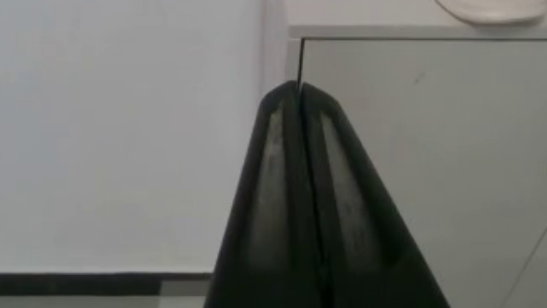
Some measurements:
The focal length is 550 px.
Which one's nearer, the surface at (x=76, y=62) or the surface at (x=410, y=116)? Reply in plain English. In the comparison between the surface at (x=76, y=62) and the surface at (x=410, y=116), the closer to the camera is the surface at (x=410, y=116).
Estimate depth: the surface at (x=253, y=10). Reply in plain English. The photo places the surface at (x=253, y=10) at a depth of 59.1 cm.
Who is nearer to the camera, the surface at (x=144, y=275) or the surface at (x=487, y=280)? Reply in plain English. When the surface at (x=144, y=275) and the surface at (x=487, y=280) are compared by distance to the camera, the closer is the surface at (x=487, y=280).
